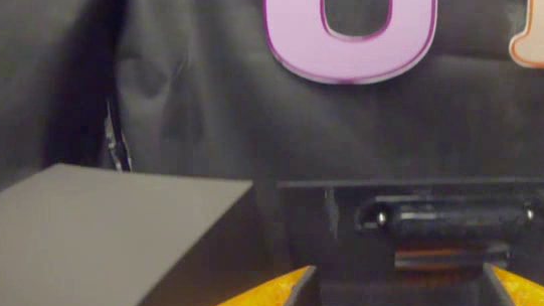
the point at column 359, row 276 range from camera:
333 mm
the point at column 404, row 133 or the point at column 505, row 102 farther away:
the point at column 404, row 133
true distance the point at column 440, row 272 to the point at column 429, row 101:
289 mm
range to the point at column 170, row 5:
565 mm
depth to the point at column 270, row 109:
575 mm
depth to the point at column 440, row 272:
295 mm
